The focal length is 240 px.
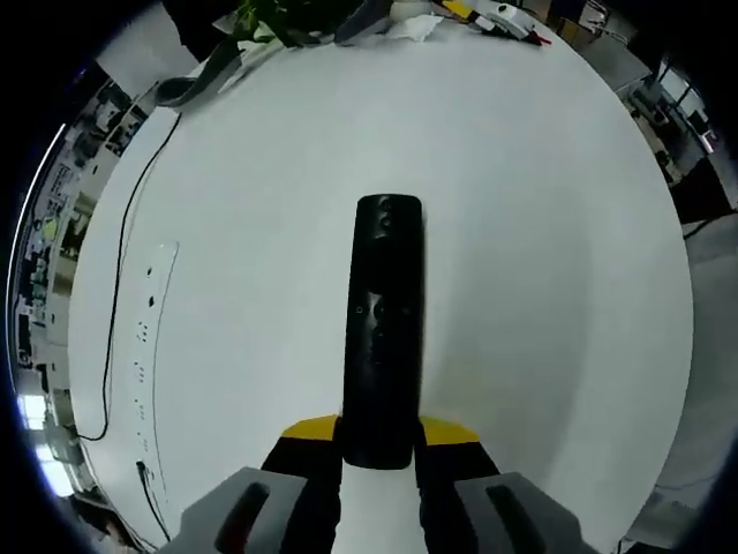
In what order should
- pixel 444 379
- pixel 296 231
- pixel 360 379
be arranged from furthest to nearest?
1. pixel 296 231
2. pixel 444 379
3. pixel 360 379

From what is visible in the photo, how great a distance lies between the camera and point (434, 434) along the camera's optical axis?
0.09 metres

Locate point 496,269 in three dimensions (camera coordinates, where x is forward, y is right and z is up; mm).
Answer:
(137, 71, 15)

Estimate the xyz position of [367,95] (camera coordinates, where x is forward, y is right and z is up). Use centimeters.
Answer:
(17.6, -1.3, 19.1)

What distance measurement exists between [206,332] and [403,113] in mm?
237

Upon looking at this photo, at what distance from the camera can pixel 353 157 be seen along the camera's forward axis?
6.29 inches

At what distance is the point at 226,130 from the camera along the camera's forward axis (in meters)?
0.19

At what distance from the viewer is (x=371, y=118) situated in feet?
0.55

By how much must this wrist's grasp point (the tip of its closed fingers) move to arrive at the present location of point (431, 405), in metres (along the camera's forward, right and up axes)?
(0.003, 0.032, -0.013)

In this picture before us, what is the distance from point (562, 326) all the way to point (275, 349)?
0.19 meters

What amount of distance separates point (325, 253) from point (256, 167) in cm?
11.2

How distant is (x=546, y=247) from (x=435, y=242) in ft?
0.26

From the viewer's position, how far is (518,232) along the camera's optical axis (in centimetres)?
13.9

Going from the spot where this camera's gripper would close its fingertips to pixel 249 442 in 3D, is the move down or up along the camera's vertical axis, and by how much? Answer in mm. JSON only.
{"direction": "down", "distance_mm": 55}

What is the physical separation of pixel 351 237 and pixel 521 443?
0.17 metres

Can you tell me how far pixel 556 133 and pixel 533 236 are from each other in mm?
140

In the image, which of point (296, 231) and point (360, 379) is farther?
point (296, 231)

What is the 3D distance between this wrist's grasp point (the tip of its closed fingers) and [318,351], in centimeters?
4.0

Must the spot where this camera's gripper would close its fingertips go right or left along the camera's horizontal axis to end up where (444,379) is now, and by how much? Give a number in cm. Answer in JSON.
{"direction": "right", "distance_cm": 3.9}

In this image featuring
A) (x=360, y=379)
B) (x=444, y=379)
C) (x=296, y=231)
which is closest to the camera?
(x=360, y=379)

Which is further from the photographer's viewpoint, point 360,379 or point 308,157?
point 308,157

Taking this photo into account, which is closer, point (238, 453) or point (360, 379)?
point (360, 379)

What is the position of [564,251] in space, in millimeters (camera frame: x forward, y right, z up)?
(134, 129, 30)

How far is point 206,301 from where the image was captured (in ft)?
0.50

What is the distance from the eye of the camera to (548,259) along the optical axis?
13.4 cm

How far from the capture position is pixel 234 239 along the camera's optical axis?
15.7 centimetres

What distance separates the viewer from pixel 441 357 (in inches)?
5.17
